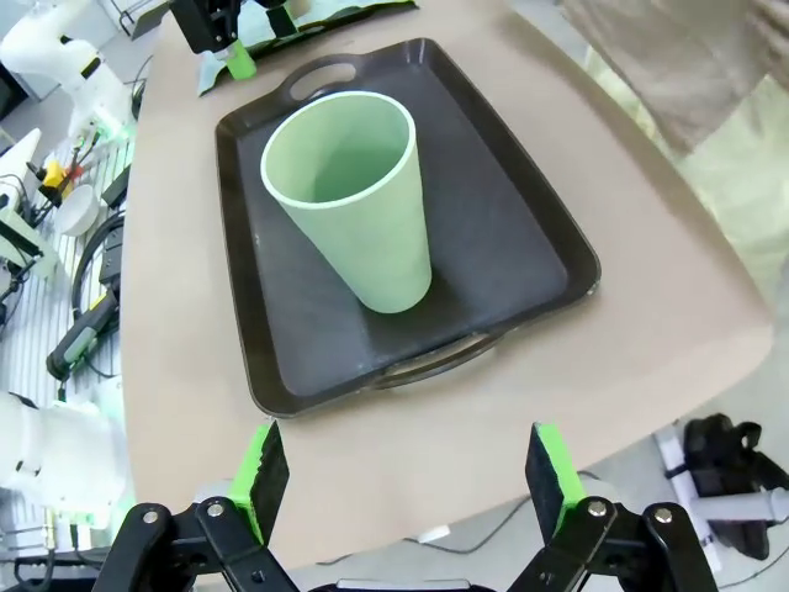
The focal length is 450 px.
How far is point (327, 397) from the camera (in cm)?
32.5
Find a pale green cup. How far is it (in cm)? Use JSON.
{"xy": [340, 160], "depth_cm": 28.4}
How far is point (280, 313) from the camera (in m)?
0.379
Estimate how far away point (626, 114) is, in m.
0.401
